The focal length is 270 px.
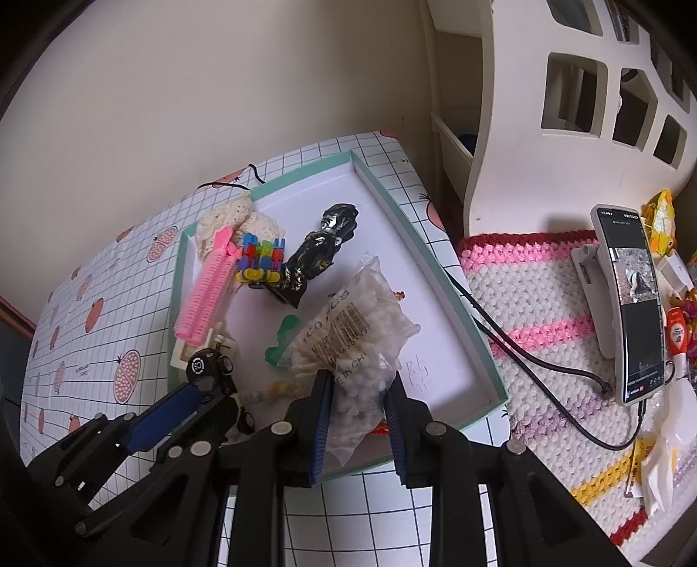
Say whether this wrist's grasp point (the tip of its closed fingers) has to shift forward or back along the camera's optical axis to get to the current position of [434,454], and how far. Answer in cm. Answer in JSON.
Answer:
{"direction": "back", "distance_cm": 5.9}

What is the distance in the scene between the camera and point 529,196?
177mm

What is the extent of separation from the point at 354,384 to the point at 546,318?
17.9 centimetres

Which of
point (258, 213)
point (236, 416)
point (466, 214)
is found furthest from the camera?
point (258, 213)

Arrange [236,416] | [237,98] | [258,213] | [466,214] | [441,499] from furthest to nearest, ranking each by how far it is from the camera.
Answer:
1. [237,98]
2. [258,213]
3. [466,214]
4. [236,416]
5. [441,499]

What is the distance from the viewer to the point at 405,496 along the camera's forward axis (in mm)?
136

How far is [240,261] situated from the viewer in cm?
19.9

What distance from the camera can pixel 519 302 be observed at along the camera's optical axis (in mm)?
190

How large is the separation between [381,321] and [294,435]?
5.9cm

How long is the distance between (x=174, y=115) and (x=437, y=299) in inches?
19.29

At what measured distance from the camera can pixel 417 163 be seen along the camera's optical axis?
1.467 ft

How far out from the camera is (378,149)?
32.2 centimetres

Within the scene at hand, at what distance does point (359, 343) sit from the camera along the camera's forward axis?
0.358 ft

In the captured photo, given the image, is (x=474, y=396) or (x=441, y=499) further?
(x=474, y=396)

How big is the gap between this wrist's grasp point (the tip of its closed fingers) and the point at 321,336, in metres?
0.029

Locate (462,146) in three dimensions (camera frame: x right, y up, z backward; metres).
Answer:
(0.138, 0.202, -0.273)

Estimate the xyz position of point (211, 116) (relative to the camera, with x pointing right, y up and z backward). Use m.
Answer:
(-0.235, 0.315, -0.314)

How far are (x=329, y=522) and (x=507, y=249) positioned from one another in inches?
10.01

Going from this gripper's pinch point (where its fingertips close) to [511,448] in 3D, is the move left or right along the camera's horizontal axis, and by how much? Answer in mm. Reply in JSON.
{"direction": "right", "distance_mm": 47}

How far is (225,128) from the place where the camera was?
1.114 feet

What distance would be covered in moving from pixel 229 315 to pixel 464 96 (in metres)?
0.468

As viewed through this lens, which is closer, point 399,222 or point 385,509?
point 385,509

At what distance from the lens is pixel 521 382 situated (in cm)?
16.0

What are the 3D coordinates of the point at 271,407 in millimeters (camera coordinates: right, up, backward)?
(-59, -73, -178)

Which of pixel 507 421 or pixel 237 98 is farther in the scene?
pixel 237 98

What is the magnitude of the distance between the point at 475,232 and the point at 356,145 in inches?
9.29

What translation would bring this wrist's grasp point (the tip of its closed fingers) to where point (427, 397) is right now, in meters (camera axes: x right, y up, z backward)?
(0.047, -0.023, -0.033)
